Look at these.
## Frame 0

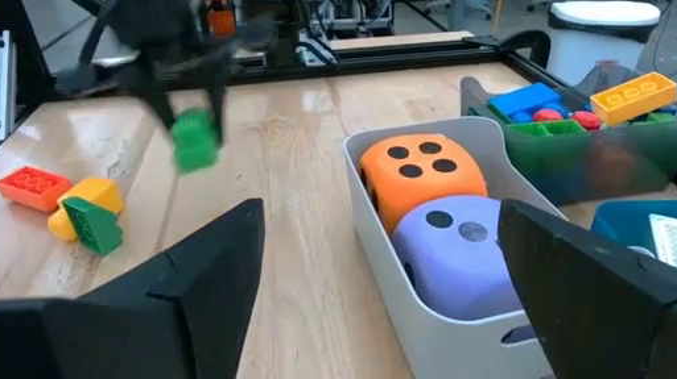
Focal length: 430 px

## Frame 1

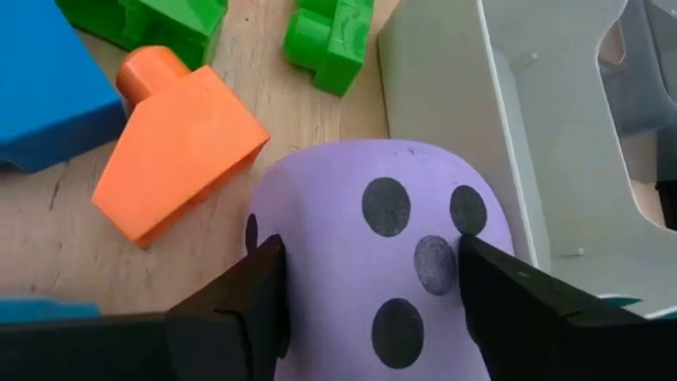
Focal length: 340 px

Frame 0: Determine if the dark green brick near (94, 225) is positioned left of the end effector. yes
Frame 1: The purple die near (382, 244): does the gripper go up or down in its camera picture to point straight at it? In the wrist camera frame, the gripper points at the purple die near (382, 244) by going up.
